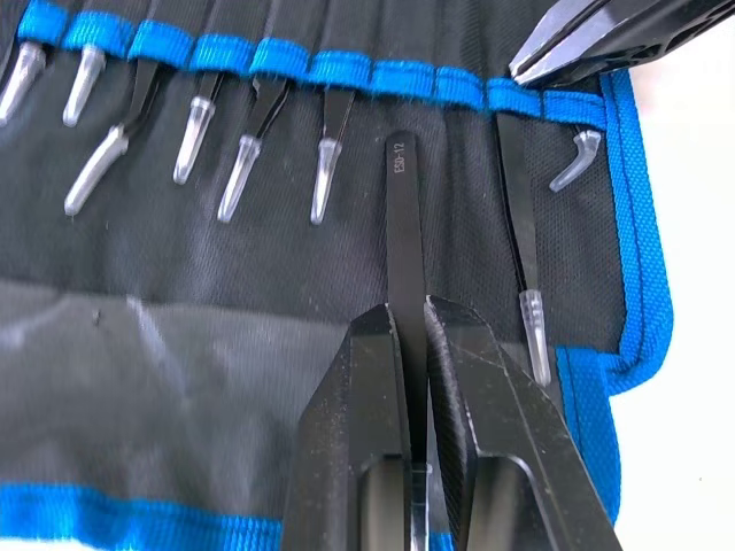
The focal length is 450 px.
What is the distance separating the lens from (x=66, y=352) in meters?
0.109

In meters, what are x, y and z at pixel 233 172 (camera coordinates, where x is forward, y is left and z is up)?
(0.127, 0.038, 0.029)

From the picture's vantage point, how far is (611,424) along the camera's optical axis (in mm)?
108

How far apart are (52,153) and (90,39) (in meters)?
0.038

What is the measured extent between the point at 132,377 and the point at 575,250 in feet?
0.395

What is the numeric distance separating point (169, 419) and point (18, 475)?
3.1 cm

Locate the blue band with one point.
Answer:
(346, 71)

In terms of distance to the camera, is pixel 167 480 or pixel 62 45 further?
pixel 62 45

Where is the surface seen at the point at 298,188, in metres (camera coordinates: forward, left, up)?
(0.127, 0.020, 0.024)

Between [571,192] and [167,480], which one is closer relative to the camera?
[167,480]

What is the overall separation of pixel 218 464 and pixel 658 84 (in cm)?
17.6

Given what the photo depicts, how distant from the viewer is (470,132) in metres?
0.138

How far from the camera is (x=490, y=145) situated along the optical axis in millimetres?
137

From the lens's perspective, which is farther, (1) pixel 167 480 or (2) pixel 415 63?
(2) pixel 415 63

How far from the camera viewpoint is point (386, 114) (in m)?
0.139

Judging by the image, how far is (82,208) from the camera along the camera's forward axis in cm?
12.1

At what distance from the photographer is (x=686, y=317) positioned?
0.123 meters

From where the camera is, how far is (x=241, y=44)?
13.9 cm
